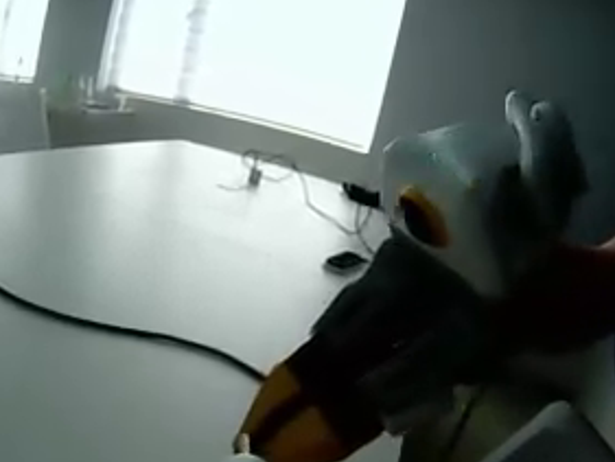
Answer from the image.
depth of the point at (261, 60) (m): 2.6
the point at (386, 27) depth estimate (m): 2.3
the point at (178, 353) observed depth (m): 0.5
